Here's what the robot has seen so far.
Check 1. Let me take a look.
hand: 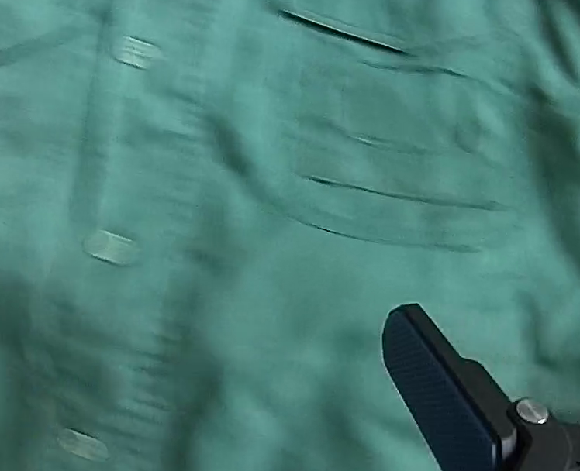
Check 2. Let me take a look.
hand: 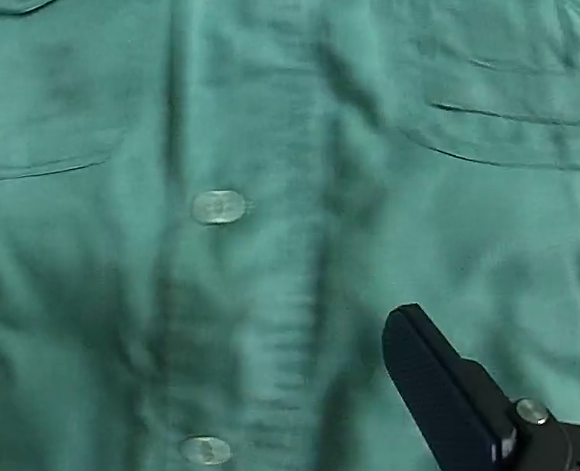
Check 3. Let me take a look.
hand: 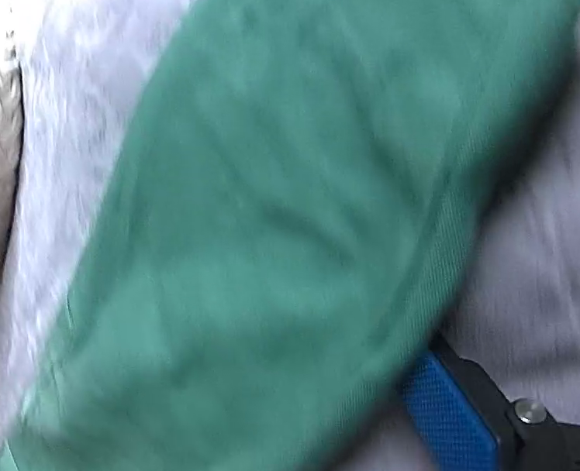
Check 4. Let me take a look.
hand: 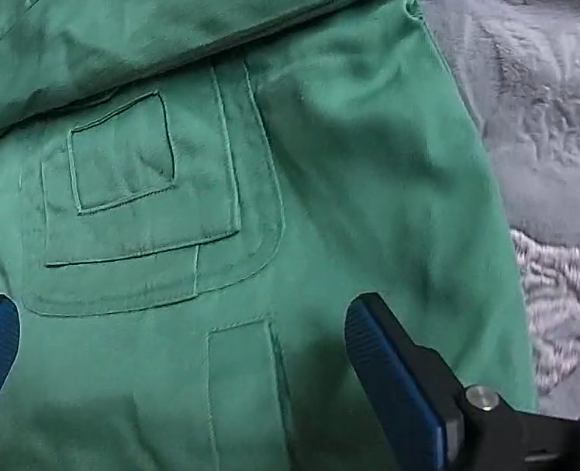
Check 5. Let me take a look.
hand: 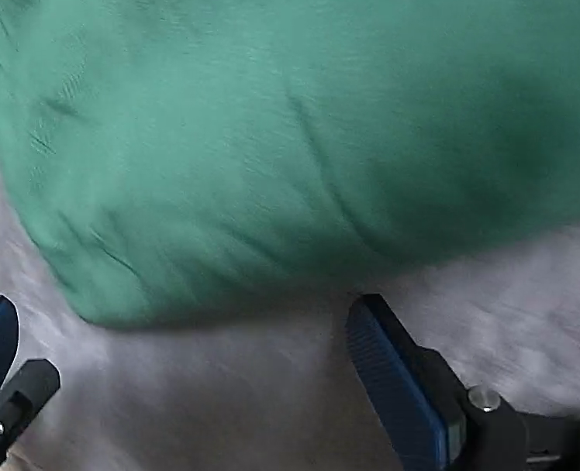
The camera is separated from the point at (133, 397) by 22.6 cm.
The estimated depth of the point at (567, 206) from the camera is 7.4 cm.
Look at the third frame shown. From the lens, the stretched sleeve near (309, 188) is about 12.6 cm away.
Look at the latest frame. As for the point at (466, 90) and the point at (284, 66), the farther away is the point at (284, 66).
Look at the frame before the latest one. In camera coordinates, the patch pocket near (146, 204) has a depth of 18.2 cm.
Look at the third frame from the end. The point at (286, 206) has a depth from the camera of 13.0 cm.
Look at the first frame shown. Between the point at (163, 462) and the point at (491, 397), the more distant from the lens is the point at (163, 462).
